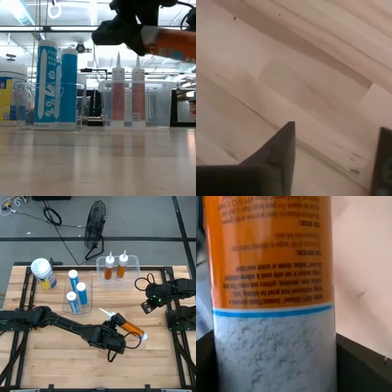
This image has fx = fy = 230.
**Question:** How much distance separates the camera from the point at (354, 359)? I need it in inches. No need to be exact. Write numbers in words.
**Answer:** Three inches.

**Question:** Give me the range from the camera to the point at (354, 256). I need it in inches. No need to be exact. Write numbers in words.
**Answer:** Eleven inches.

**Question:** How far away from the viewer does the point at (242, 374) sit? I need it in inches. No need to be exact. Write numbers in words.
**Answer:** Three inches.

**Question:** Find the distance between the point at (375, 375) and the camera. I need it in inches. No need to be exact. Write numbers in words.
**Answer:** Three inches.

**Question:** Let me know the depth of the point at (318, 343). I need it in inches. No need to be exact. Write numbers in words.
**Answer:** Three inches.

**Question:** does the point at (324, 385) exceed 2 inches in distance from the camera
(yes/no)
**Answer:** Yes.

